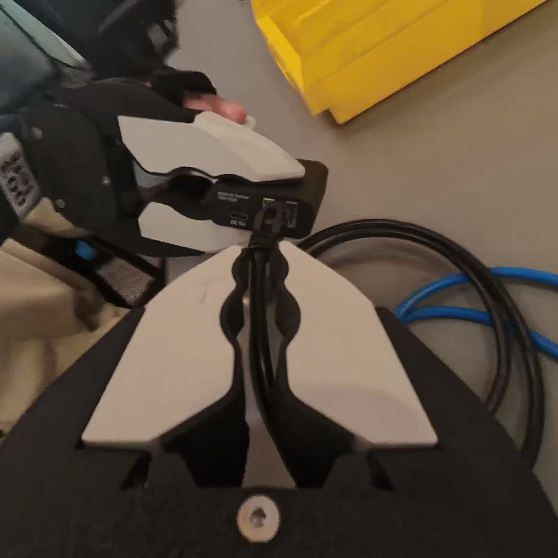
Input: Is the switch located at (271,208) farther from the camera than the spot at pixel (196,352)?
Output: Yes
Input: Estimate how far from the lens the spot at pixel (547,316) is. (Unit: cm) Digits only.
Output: 18.8
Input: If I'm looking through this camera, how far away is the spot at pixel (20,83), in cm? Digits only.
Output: 353.1
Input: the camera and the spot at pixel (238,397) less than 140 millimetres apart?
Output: Yes
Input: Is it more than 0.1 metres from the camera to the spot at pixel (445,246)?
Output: Yes
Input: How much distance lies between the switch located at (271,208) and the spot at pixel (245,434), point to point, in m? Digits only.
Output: 0.148
